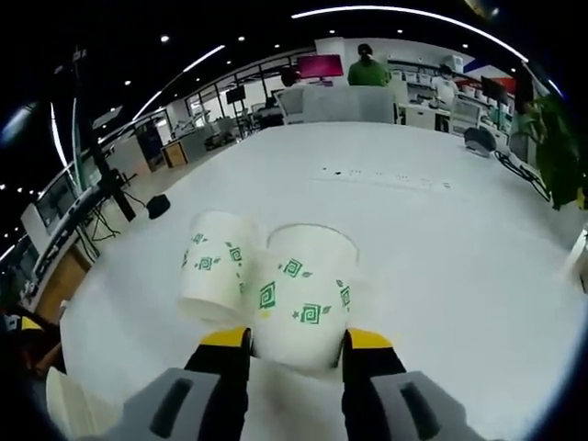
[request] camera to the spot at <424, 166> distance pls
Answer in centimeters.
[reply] 32.1 cm
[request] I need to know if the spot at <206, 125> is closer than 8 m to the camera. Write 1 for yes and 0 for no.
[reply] 1
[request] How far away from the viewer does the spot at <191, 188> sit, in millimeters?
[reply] 441 mm
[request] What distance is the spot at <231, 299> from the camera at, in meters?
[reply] 0.136 m
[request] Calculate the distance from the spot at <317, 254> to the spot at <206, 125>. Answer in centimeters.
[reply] 502.8 cm
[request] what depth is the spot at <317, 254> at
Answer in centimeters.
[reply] 11.0 cm
